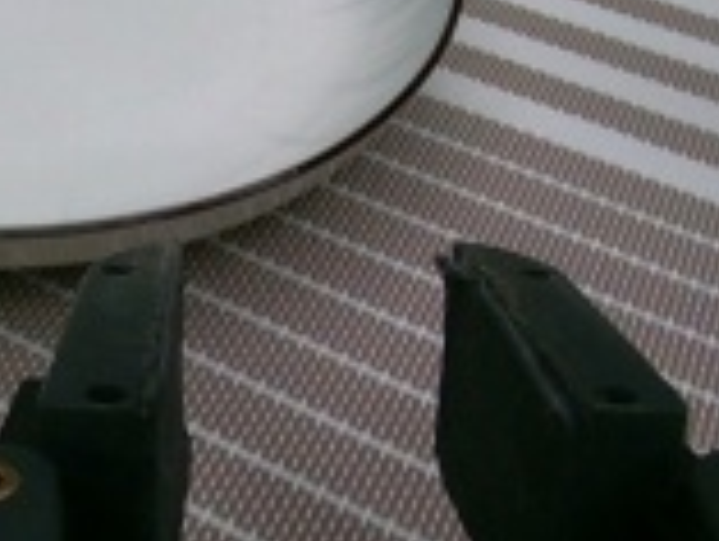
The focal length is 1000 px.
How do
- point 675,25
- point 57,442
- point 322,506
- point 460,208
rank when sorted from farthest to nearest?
point 675,25 → point 460,208 → point 322,506 → point 57,442

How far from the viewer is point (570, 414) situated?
8.1cm

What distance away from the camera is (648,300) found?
7.73 inches

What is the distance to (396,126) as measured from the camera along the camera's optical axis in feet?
0.719

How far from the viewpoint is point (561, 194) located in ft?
0.697

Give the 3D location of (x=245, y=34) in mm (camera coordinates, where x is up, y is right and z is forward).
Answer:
(53, -26, 225)

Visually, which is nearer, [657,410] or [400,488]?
[657,410]

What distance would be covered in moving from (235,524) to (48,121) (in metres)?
0.094

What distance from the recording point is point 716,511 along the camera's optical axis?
0.074m

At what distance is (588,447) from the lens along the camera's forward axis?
79mm

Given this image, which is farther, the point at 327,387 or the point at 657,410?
the point at 327,387

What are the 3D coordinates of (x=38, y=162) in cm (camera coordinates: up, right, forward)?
(2.1, -6.2, 18.8)

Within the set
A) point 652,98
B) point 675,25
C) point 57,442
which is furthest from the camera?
point 675,25

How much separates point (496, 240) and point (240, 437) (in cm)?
6.9

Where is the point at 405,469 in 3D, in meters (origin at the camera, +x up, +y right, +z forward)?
(-0.033, 0.007, 0.164)

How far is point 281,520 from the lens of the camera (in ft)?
0.507

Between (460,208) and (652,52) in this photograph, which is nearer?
(460,208)

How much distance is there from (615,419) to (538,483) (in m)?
0.010

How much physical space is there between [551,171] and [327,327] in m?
0.066

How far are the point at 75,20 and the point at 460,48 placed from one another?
9.0 centimetres

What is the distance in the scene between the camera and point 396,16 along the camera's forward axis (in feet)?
0.698

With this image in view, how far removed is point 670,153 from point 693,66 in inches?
1.35

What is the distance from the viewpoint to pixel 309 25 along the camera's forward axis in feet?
0.738
